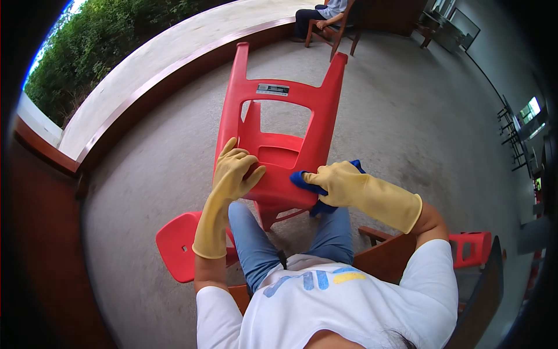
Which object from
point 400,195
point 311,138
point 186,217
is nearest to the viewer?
point 400,195

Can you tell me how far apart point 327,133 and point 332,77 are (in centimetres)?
17.2

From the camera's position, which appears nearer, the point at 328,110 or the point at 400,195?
the point at 400,195

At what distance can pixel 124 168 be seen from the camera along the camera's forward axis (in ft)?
4.160

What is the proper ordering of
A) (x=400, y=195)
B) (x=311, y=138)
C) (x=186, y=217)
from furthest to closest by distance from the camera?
1. (x=186, y=217)
2. (x=311, y=138)
3. (x=400, y=195)

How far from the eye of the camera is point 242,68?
1.475 feet

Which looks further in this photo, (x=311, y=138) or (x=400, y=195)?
(x=311, y=138)

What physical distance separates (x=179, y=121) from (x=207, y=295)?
64.13 inches

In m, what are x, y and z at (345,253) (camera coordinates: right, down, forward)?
(0.224, 0.282, 0.580)

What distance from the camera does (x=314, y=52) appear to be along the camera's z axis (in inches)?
71.61

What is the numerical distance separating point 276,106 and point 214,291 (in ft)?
4.830

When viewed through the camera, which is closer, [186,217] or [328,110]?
[328,110]

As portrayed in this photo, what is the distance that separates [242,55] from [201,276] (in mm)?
614

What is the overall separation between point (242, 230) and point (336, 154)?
942 mm

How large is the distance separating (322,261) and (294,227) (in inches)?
27.19

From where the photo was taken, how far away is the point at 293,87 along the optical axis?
42.9 centimetres

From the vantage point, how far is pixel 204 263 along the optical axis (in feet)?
1.036

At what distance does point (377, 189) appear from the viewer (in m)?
0.317

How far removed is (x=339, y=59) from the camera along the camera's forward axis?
44.6 cm

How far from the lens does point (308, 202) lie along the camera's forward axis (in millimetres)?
437

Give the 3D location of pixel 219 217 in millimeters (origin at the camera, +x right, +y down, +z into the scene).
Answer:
(-134, 84, 347)

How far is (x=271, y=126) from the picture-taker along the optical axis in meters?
1.388

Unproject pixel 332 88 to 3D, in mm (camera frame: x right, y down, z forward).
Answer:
(130, -238, 431)
